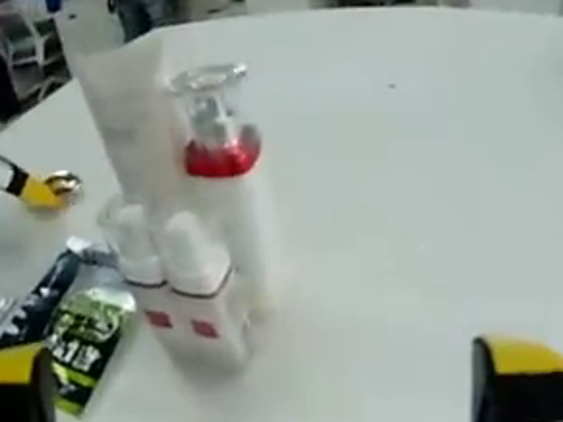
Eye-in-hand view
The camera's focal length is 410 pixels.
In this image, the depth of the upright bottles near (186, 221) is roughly 7.3 inches.
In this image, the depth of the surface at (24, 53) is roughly 113.1 inches.
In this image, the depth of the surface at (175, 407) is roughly 8.9 inches.
